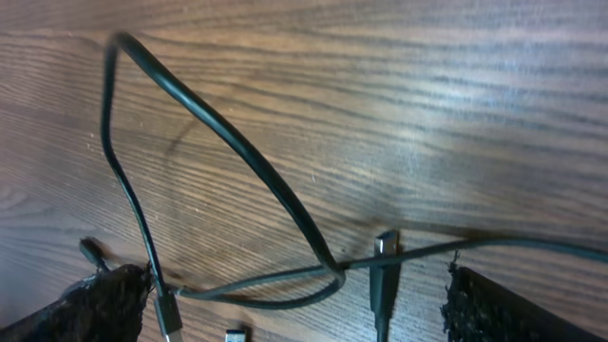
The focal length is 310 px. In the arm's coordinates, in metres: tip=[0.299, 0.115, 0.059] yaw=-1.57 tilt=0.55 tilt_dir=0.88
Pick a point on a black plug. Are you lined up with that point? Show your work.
Black plug: pixel (385, 274)
Where the gripper would land: (360, 227)
Error right in the image ≈ 0.015 m
Error up in the image ≈ -0.017 m
Image right, in the arm's axes = (cos(yaw), sin(yaw)) = (cos(-1.57), sin(-1.57)) = (0.001, -1.000)
Image up, in the arm's axes = (-sin(yaw), cos(yaw)) = (1.000, 0.001)
Move = error right × image right + error up × image up = 0.015 × (0.001, -1.000) + (-0.017) × (1.000, 0.001) = (-0.017, -0.015) m
Goal = tip + move = (0.299, 0.115) + (-0.017, -0.015) = (0.282, 0.100) m
Distance to move = √((-0.017)² + (-0.015)²) = 0.023 m
Lined up (within 0.02 m)? 0.023 ≥ 0.02, so no
